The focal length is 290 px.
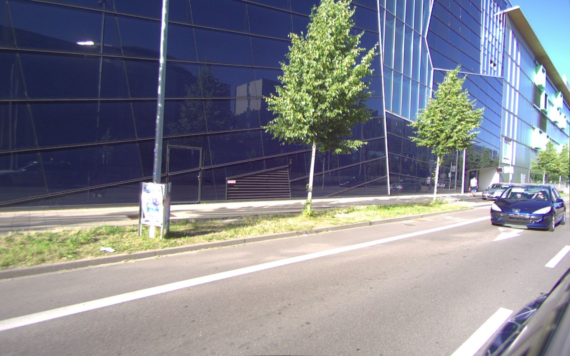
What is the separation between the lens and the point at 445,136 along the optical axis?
15.6 meters

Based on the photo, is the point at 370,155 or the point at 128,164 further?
the point at 370,155

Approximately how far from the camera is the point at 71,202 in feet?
30.0

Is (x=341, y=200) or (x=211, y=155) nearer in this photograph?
(x=211, y=155)

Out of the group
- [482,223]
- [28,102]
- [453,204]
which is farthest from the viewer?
[453,204]

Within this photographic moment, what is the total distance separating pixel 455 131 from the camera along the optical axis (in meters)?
15.4

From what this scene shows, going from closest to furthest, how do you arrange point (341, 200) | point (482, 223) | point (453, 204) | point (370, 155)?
1. point (482, 223)
2. point (341, 200)
3. point (453, 204)
4. point (370, 155)

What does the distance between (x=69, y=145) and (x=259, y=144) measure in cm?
722

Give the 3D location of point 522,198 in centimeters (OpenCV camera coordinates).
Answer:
(850, 80, 1040)

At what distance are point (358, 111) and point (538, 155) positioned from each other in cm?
4138

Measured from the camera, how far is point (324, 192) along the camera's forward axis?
54.6 feet

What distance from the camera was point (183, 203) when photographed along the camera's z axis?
1133 centimetres

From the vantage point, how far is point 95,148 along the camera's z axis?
9.51 metres

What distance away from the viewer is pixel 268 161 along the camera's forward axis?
46.1 feet

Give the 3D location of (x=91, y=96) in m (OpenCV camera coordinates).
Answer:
(-6.04, -2.39, 9.39)

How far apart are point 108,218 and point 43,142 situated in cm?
325

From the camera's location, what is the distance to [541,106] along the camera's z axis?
176 ft

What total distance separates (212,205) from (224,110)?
3931 mm

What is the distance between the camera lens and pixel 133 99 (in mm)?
10224

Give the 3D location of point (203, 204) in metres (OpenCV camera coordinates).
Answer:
(-2.98, 1.11, 11.29)

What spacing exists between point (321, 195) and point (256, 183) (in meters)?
3.65

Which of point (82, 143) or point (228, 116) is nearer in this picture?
point (82, 143)

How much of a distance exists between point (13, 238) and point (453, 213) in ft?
51.0
